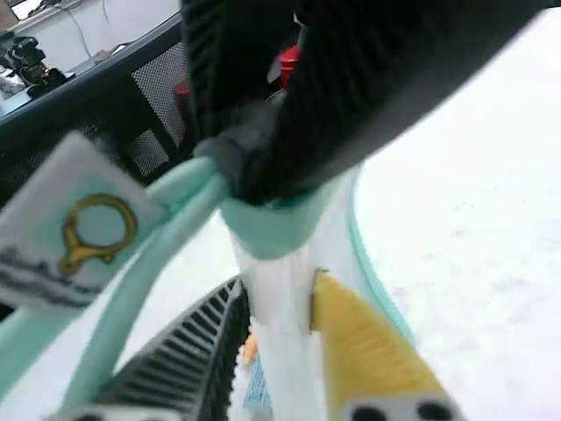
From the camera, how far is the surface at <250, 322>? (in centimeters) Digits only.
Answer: 13.6
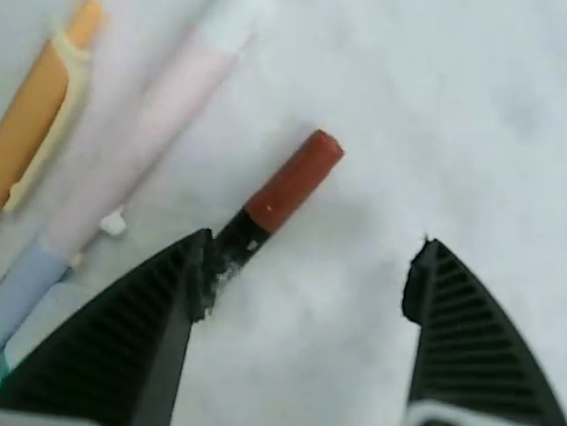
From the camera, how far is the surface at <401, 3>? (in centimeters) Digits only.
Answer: 14.2
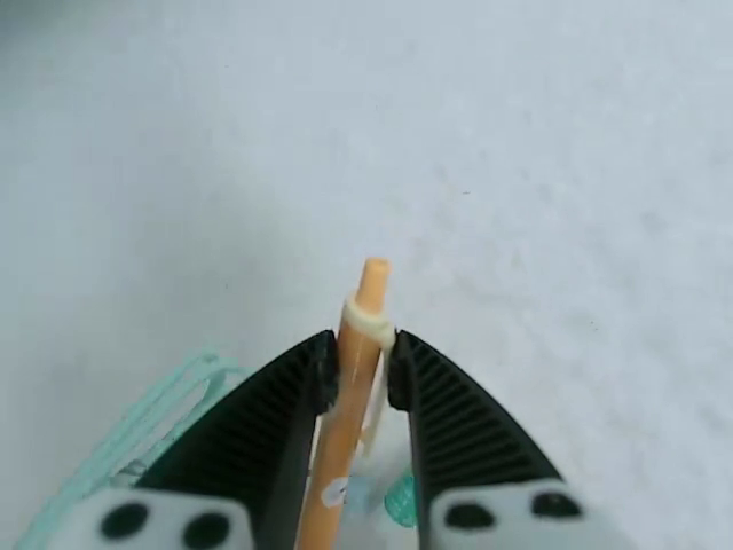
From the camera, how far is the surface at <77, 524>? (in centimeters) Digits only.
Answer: 7.2
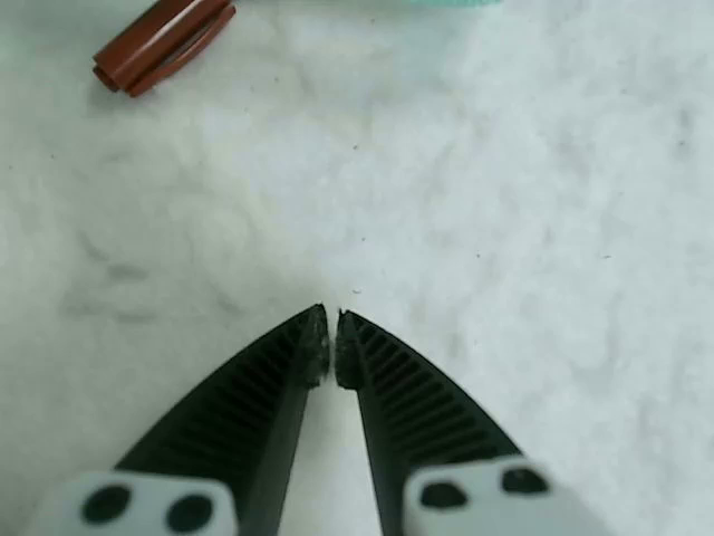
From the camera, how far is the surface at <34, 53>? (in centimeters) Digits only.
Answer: 15.0
